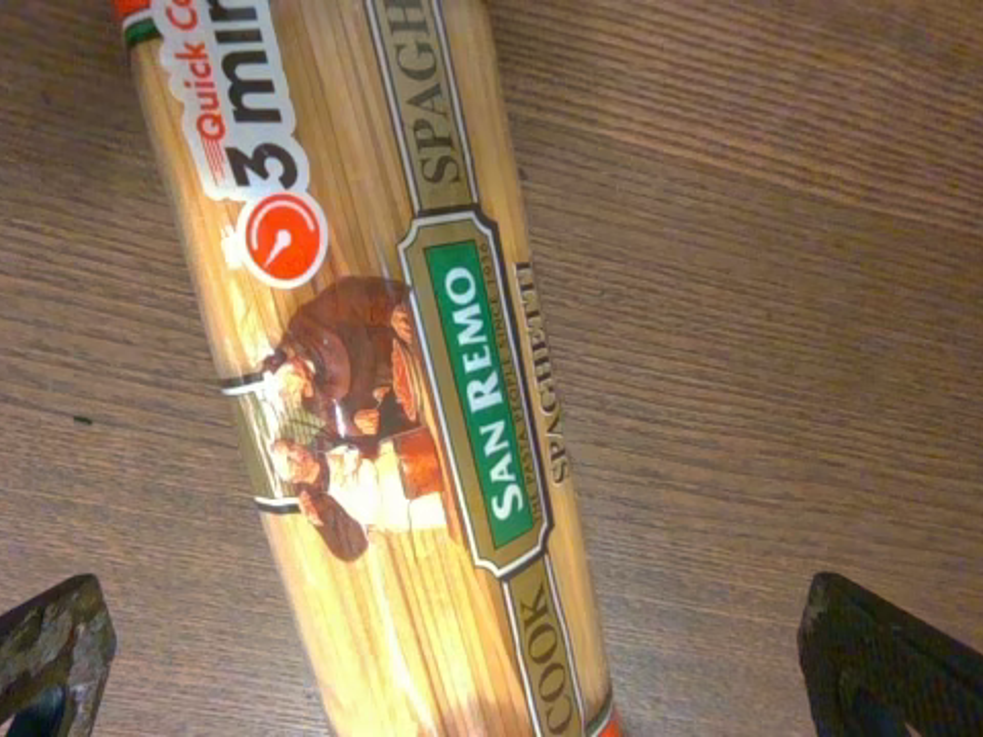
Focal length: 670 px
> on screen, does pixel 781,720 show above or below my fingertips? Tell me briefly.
Pixel 781,720 appears below the fingertips in the picture.
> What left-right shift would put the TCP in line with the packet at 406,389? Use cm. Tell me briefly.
1.1 cm to the left or so.
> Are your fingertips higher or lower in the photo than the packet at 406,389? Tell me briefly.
The fingertips are lower in the photo.
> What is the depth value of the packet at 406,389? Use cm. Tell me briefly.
About 13.7 cm.
